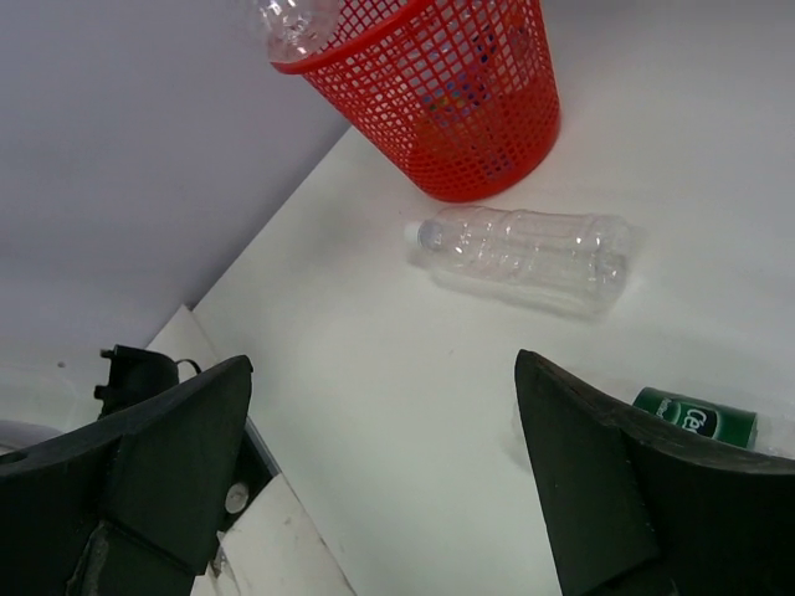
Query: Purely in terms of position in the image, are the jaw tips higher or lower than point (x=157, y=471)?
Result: higher
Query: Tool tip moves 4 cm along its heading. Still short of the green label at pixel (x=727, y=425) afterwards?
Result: no
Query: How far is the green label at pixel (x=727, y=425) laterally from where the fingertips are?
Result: 169 mm to the right
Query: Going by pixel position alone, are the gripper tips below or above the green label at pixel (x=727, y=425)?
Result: above
